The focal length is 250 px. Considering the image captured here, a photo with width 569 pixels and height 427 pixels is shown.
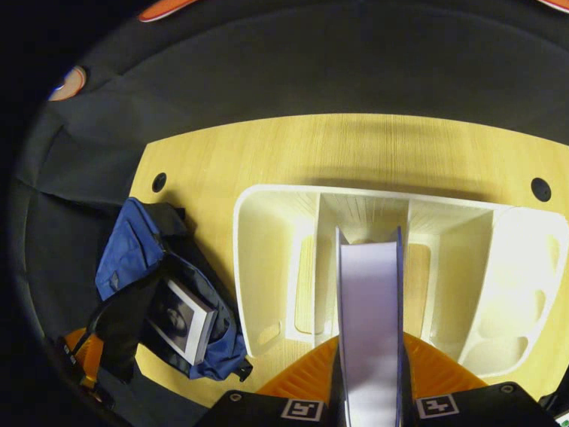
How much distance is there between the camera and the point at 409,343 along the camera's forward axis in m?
0.105

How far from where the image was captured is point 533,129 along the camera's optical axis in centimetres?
25.3

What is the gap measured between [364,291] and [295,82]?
1.158 feet

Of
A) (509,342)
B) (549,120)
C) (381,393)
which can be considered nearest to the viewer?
(381,393)

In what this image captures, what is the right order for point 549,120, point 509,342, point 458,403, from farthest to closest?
point 549,120 → point 509,342 → point 458,403

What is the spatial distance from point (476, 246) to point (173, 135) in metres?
0.704

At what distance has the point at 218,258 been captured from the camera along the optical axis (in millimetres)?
467

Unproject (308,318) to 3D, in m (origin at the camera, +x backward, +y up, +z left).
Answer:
(-0.379, -0.204, -0.031)

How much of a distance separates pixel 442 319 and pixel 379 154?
32.9 cm

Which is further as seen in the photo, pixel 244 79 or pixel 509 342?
pixel 244 79

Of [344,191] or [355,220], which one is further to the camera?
[355,220]

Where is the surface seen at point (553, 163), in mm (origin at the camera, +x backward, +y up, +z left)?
(-250, 148, -528)

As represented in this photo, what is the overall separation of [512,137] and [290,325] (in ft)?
1.990

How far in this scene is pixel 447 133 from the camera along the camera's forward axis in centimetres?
35.4

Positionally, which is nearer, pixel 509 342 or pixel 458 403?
pixel 458 403

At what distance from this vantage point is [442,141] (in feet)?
1.167

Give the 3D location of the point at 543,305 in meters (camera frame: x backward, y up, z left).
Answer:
(-0.121, -0.107, -0.259)

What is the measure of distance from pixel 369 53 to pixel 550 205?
44.7cm

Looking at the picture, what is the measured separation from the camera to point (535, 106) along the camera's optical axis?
0.184 metres

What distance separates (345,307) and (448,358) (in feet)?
0.215

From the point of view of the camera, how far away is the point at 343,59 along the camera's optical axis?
0.247m

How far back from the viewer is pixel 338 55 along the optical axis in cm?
23.7

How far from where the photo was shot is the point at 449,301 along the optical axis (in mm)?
237
